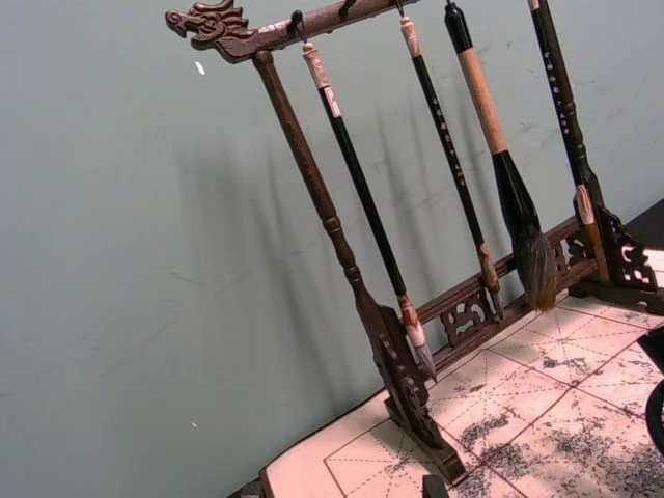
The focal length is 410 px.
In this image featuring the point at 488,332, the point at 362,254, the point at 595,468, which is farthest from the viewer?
the point at 362,254

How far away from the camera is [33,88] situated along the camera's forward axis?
1.288 feet

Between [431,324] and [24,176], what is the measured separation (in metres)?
0.445

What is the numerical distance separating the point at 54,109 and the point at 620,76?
30.75 inches

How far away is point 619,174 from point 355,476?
622 mm

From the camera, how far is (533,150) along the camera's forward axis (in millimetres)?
602

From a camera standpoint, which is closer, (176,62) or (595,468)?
(595,468)

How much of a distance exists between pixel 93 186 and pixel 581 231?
54.4cm

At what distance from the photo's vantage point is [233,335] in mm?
482

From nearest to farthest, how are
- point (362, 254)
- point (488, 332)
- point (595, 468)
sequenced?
1. point (595, 468)
2. point (488, 332)
3. point (362, 254)

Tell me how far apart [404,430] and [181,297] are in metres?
0.289

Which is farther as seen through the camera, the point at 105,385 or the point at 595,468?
the point at 105,385

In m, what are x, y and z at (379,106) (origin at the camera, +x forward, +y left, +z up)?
(0.504, -0.056, 0.168)

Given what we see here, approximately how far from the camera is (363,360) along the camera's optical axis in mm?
546

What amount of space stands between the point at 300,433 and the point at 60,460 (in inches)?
10.44

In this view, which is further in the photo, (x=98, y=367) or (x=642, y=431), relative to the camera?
(x=98, y=367)

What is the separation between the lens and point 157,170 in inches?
17.22

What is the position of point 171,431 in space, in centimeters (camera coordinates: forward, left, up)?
(46.8, 18.7, -21.7)

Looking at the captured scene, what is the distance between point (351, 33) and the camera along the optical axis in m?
0.483

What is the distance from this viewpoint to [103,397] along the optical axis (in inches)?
17.30

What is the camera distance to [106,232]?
0.426 metres

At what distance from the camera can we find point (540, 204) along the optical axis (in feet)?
2.032

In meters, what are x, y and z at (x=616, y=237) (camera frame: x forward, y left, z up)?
(0.464, -0.324, 0.007)
